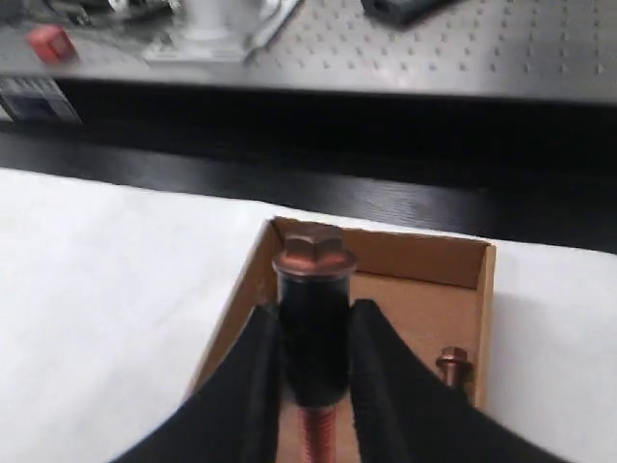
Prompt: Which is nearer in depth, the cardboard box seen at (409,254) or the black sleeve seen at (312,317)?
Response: black sleeve

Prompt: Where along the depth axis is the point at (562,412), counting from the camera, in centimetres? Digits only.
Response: 29.6

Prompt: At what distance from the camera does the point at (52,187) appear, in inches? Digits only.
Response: 28.1

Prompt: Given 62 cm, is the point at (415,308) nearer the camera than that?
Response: yes

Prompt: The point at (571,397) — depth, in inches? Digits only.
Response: 11.9

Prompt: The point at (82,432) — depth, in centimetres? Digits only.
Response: 36.5

